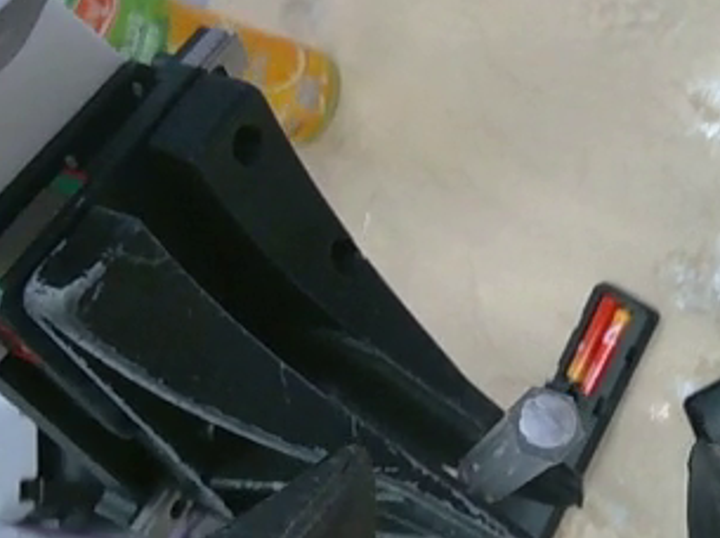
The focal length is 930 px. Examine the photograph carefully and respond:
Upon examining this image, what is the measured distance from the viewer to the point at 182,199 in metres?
0.19

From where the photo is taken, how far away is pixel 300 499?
4.48 inches

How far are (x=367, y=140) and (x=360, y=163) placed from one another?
0.61 inches

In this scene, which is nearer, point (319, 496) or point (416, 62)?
point (319, 496)

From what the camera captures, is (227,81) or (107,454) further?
(107,454)

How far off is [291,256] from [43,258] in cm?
4.5

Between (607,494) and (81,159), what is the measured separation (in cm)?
31.0

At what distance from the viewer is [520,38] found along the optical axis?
1.676ft

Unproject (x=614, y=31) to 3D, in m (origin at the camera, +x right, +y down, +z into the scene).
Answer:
(0.127, -0.119, 0.459)

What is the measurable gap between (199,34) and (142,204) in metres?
0.04

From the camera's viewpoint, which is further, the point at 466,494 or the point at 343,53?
the point at 343,53

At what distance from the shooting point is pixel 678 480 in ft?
1.27

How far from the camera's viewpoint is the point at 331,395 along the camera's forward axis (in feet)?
0.68

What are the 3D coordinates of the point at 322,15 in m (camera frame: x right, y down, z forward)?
(-0.023, -0.172, 0.665)

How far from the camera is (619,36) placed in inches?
17.95

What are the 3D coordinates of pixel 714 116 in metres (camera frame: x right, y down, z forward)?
(0.159, -0.070, 0.406)

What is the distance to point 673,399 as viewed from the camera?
1.301ft

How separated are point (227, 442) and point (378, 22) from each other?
1.471 ft

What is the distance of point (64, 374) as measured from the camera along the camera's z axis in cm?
18.3

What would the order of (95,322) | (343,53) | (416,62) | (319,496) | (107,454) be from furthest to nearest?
(343,53)
(416,62)
(107,454)
(95,322)
(319,496)

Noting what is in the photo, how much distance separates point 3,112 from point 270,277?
5.4 centimetres

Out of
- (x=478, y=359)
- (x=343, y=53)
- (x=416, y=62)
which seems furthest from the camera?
(x=343, y=53)

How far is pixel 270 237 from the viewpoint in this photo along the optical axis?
187mm
